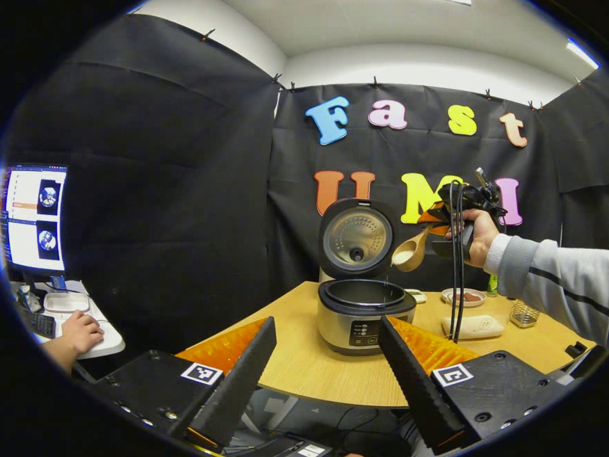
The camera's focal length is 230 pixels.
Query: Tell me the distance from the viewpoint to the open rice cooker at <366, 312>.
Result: Approximately 40.5 cm.
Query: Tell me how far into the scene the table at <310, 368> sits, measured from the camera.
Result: Approximately 37.5 cm.
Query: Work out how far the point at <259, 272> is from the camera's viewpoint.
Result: Approximately 114.9 cm.
